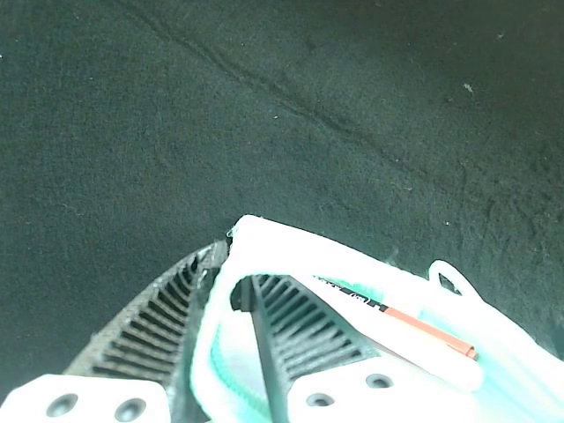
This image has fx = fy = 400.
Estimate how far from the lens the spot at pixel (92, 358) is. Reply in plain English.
From where the picture was taken, the spot at pixel (92, 358) is about 8.0cm away.
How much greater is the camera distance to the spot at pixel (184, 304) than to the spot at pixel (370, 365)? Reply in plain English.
Relative to the spot at pixel (370, 365), the spot at pixel (184, 304) is further back by 2.3cm.
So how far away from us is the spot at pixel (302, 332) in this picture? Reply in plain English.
The depth of the spot at pixel (302, 332) is 9.0cm.
